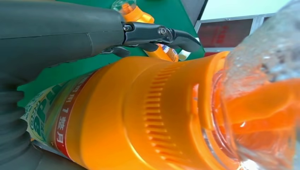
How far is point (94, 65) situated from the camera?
432 millimetres

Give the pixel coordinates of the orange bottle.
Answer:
(141, 113)

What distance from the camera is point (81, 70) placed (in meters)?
0.406
